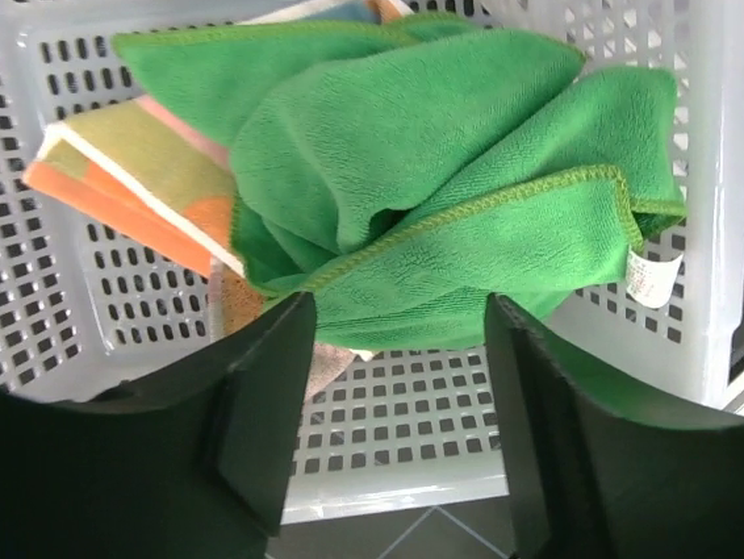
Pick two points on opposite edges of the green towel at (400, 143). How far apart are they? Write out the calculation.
Actual size ~ 14.1 cm
Opposite edges: (393, 23), (413, 347)
Apparent size = sqrt((413 - 393)**2 + (347 - 23)**2) = 325 px
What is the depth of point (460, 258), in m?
0.192
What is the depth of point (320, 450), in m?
0.232
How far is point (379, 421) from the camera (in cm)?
24.3
